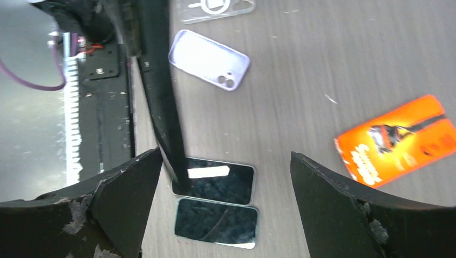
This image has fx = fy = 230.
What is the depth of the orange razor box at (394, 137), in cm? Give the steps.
Real span ≈ 10.2 cm
Endpoints: (384, 114), (410, 171)
Span in pixels = √((410 − 384)² + (171 − 114)²) = 63 px
Distance = focal length × real span ÷ span in pixels = 230 × 10.2 ÷ 63 = 37.2 cm
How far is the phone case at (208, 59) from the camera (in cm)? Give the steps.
Real span ≈ 7.8 cm
Endpoints: (200, 77), (216, 42)
Span in pixels = √((216 − 200)² + (77 − 42)²) = 38 px
Distance = focal length × real span ÷ span in pixels = 230 × 7.8 ÷ 38 = 47.2 cm
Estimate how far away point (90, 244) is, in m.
0.076
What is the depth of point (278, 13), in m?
0.454
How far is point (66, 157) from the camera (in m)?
0.449
